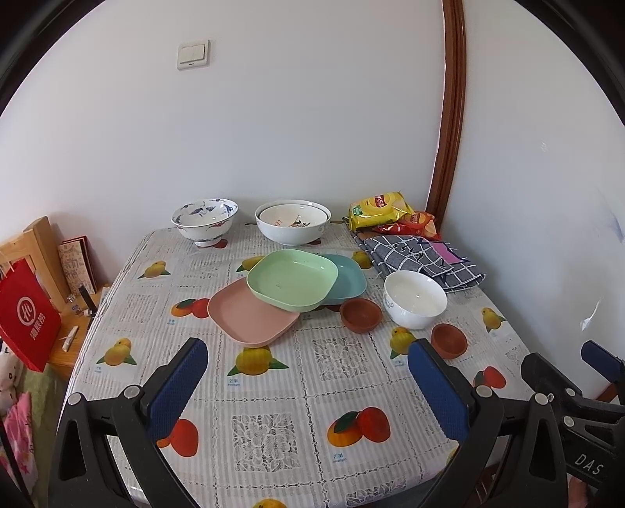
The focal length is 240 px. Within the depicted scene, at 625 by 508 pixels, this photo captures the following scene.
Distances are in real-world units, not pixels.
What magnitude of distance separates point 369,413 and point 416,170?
0.757 meters

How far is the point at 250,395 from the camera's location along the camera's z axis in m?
0.284

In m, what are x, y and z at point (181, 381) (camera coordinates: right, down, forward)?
(-0.050, 0.043, 0.079)

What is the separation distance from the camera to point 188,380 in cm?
8.4

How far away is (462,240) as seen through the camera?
69.0 centimetres

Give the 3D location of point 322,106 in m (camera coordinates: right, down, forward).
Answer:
(0.039, -0.468, 0.562)

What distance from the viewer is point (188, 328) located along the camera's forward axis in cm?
36.6

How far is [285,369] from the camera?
0.325 meters

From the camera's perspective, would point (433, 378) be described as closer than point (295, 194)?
Yes

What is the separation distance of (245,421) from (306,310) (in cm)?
18.6

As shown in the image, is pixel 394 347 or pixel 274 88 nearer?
pixel 394 347

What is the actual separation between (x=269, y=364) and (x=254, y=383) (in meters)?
0.039

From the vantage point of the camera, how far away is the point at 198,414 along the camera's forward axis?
24.9cm

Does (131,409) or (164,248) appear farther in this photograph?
(164,248)

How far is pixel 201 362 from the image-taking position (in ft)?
0.321

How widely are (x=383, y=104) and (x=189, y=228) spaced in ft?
2.141

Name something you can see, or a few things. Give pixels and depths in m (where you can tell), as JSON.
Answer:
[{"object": "large white bowl", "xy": [293, 225]}, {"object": "table", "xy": [274, 406], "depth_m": 0.275}, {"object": "green plate", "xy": [291, 279], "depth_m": 0.438}, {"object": "folded checked cloth", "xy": [422, 259]}, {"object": "small brown bowl", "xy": [360, 315], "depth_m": 0.404}, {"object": "blue-patterned footed bowl", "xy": [204, 220]}]

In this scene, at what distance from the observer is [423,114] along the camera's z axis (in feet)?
1.973
